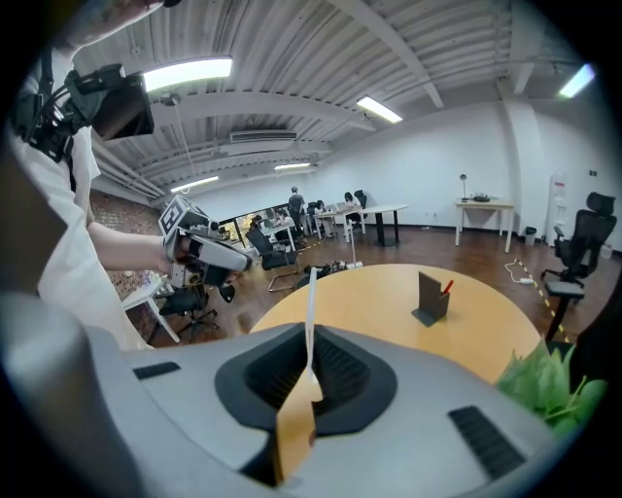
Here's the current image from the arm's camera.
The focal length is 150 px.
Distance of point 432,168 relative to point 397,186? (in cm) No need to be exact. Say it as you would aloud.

Ninety-six centimetres.

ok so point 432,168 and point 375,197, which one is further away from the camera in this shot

Point 375,197.

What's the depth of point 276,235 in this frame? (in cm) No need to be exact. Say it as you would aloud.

Four hundred eight centimetres.

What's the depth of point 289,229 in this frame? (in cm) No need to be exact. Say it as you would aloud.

Three hundred sixty centimetres.

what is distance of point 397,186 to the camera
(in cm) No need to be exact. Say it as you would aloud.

Three hundred twenty-three centimetres.

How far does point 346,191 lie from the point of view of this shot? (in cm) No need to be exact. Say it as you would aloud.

Four hundred sixty-two centimetres.

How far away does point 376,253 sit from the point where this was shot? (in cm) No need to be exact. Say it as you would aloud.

Two hundred sixty-two centimetres.

